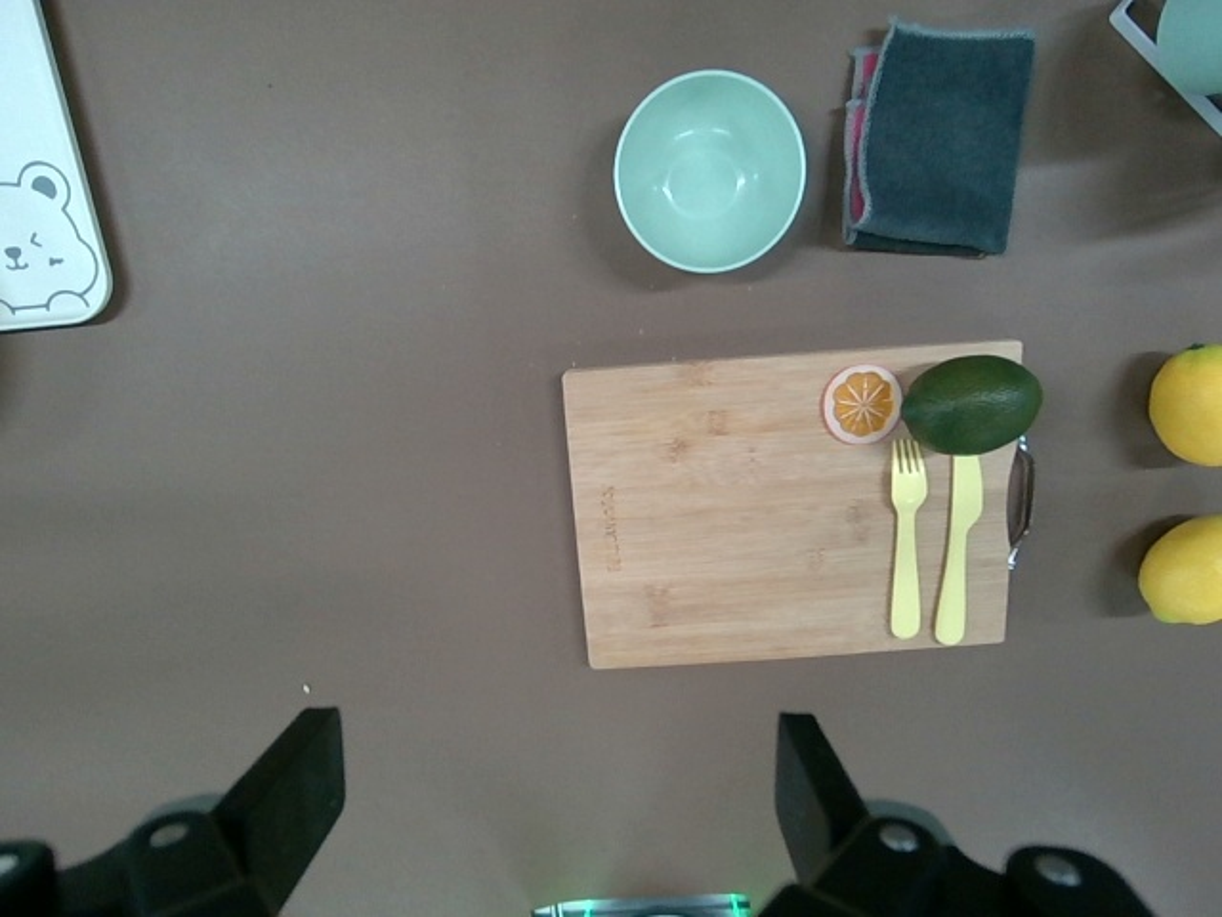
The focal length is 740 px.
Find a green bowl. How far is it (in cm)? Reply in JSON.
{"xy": [711, 157], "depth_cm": 49.3}
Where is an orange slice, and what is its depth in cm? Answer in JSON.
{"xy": [863, 396], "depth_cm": 52.9}
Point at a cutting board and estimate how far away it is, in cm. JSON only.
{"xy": [736, 530], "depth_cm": 56.0}
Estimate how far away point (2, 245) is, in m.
0.53
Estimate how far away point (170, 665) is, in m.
0.61
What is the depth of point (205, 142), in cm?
51.3
